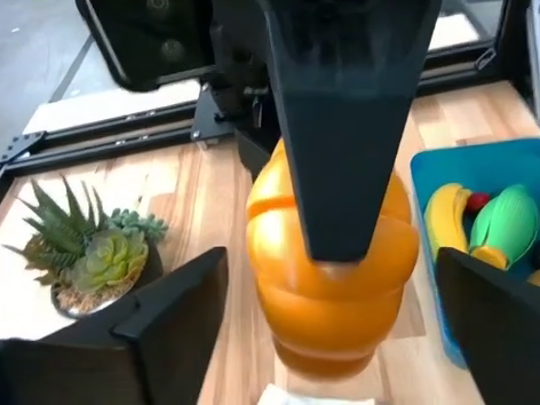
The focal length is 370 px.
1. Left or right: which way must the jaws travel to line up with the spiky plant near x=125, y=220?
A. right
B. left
B
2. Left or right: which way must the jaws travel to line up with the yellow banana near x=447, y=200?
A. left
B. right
B
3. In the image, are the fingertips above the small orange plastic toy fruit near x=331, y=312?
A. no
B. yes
B
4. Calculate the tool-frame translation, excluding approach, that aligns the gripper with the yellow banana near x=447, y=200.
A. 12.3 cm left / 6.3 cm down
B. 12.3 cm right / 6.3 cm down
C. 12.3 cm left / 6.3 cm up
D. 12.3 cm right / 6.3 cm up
B
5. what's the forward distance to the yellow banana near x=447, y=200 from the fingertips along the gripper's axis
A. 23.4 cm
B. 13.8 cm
A
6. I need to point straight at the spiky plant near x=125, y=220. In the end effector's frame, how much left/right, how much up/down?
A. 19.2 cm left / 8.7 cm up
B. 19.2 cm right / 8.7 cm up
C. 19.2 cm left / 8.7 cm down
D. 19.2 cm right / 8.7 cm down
C
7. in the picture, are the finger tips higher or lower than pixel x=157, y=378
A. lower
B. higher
B
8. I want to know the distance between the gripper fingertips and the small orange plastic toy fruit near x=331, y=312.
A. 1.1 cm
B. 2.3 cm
B
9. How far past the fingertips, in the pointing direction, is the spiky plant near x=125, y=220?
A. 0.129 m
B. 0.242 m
B
